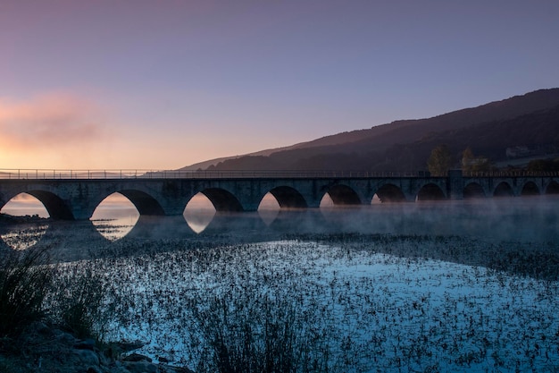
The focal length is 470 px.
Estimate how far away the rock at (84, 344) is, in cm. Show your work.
Opposite edges: (74, 344), (95, 346)
True size ≈ 35.9 cm
Size in the image = √((95 - 74)² + (346 - 344)²) = 21 px
Distance = focal length · true size / size in the image = 470 · 35.9 / 21 = 803.5 cm
